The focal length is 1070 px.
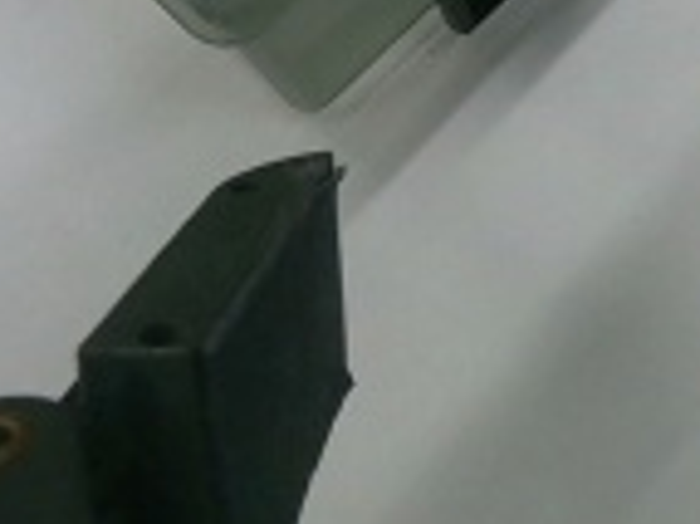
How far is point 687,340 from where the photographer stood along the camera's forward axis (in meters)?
0.14

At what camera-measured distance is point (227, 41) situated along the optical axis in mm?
131

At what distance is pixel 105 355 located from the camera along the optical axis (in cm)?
7.0

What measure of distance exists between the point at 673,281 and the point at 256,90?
7.0 centimetres

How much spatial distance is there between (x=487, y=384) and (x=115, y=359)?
0.09 meters

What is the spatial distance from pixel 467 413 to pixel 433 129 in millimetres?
42

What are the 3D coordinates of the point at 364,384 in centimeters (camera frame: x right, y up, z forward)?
(0.3, -1.7, 15.2)

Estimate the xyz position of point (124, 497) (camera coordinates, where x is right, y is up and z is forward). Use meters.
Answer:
(-0.013, -0.014, 0.071)

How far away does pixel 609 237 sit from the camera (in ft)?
0.48

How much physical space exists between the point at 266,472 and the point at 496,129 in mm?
90

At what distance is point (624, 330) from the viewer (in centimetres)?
14.3

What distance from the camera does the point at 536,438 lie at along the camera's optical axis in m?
0.14

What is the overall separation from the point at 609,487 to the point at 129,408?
8.7 cm

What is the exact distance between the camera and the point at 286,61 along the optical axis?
0.14 metres

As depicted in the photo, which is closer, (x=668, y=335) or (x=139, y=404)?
(x=139, y=404)

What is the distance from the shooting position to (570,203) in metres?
0.15

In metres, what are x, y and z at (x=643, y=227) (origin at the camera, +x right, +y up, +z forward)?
(0.041, 0.005, 0.146)

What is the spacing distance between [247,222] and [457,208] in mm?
74

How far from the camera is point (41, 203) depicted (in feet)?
0.57
